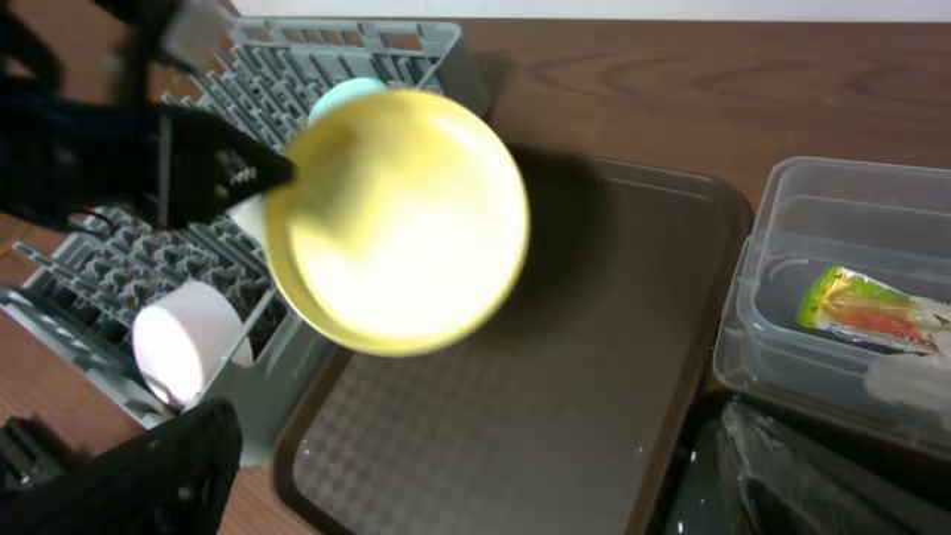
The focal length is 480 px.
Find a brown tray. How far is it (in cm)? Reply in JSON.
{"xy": [502, 436], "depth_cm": 37.6}
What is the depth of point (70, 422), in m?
0.531
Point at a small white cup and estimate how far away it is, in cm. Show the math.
Location: (186, 327)
Edge pixels: (143, 375), (226, 300)
Span in pixels = sqrt((226 - 143)^2 + (375 - 300)^2) = 112 px
Physical span ≈ 9.6 cm
Distance from the camera = focal length * physical span / span in pixels = 480 * 9.6 / 112 = 41.1 cm
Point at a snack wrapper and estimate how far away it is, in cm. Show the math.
Location: (853, 306)
Edge pixels: (868, 341), (885, 285)
Span in pixels = sqrt((885 - 868)^2 + (341 - 285)^2) = 59 px
Physical span ≈ 3.9 cm
Distance from the camera = focal length * physical span / span in pixels = 480 * 3.9 / 59 = 31.7 cm
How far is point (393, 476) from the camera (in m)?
0.386
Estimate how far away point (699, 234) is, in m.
0.415
